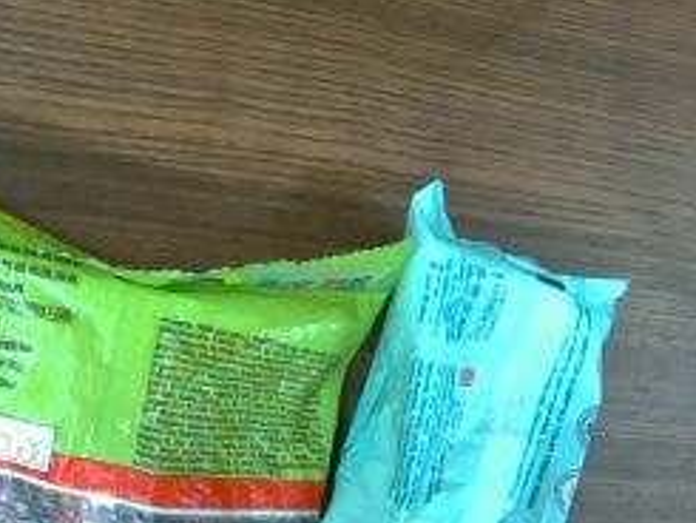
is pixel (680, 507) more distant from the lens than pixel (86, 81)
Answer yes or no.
yes
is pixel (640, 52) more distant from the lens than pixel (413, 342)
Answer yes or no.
yes
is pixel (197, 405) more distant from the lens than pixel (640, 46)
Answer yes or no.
no
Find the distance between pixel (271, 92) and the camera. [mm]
roughly 268 millimeters
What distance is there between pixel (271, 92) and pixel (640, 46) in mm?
roughly 127 millimeters
